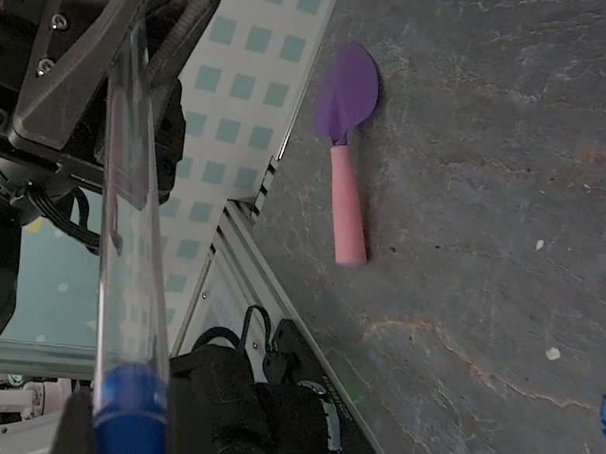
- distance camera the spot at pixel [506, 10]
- 0.425m
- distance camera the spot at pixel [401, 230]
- 0.490m
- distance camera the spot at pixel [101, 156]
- 0.188m
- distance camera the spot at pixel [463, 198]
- 0.444m
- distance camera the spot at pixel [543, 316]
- 0.394m
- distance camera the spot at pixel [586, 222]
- 0.377m
